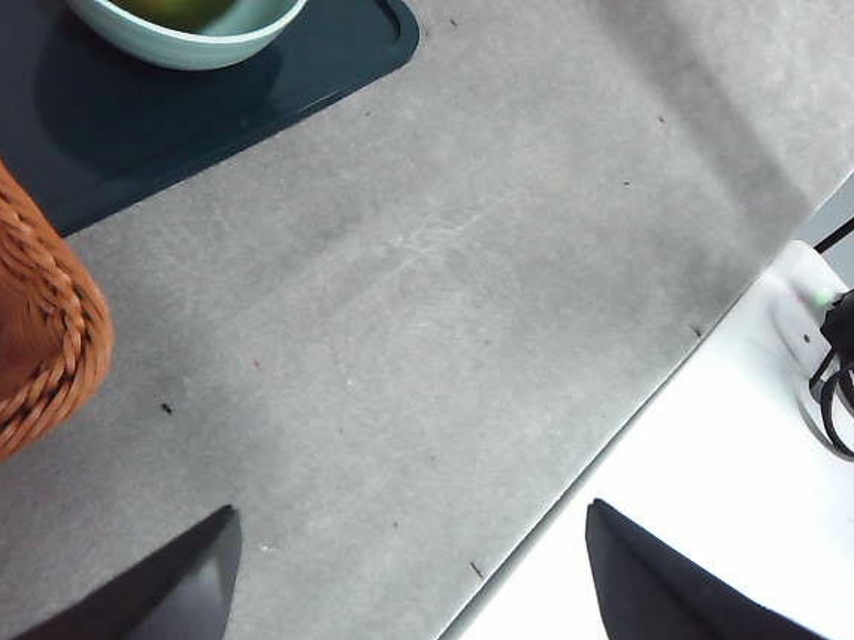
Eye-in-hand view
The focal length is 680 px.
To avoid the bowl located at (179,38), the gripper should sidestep right.
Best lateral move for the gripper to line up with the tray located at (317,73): left.
